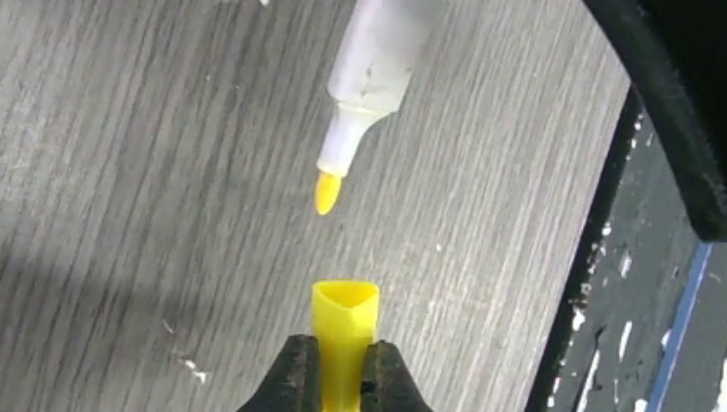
1. Given point (419, 251) and point (719, 63), return the one farther from the camera.
When point (419, 251) and point (719, 63) are compared by camera distance, the farther is point (419, 251).
2. When you look at this photo, can you tell me which of the two, point (0, 106) or point (714, 87), is positioned farther away from the camera that took it?
In terms of distance to the camera, between point (0, 106) and point (714, 87) the larger belongs to point (0, 106).
3. How far back from the lens is point (364, 399)? In inches, please. Round it.
The distance from the camera to point (364, 399) is 4 inches.
4. Can you tell how far point (64, 328) is from the camera? In inches, please. Round it.
Point (64, 328) is at a depth of 5 inches.
5. Please report the distance between the lens and point (471, 243). In inches, please. Round it.
Relative to the camera, point (471, 243) sits at a depth of 8 inches.
